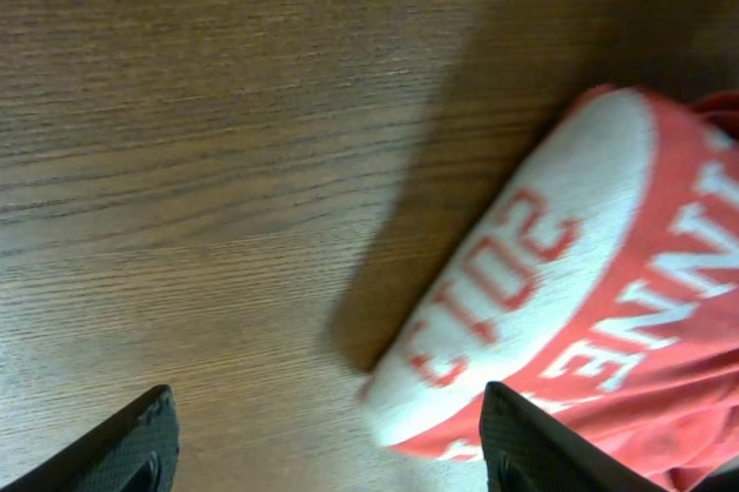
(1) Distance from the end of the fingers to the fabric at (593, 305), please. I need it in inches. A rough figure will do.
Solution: about 4 inches
